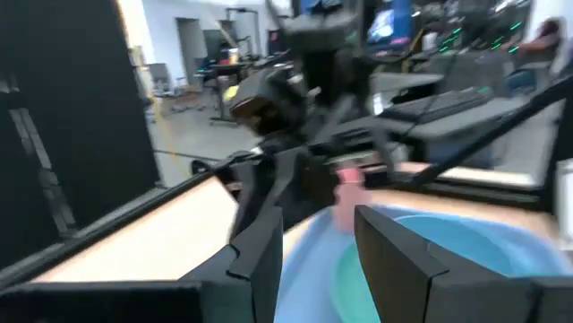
<question>What is the distance between the camera and the point at (50, 227)?
(A) 2.03m
(B) 3.29m
(C) 1.25m</question>
<answer>A</answer>
<question>What is the distance between the camera and the point at (397, 22)?
(A) 0.83m
(B) 1.42m</question>
<answer>B</answer>
<question>What is the distance between the camera and the point at (149, 235)?
(A) 0.30m
(B) 0.54m</question>
<answer>B</answer>
<question>What is the distance between the camera and the point at (376, 171)?
(A) 0.46m
(B) 0.98m
(C) 0.22m</question>
<answer>C</answer>
<question>What is the distance between the camera and the point at (59, 122)?
(A) 0.92m
(B) 0.43m
(C) 0.20m
(D) 1.99m</question>
<answer>D</answer>
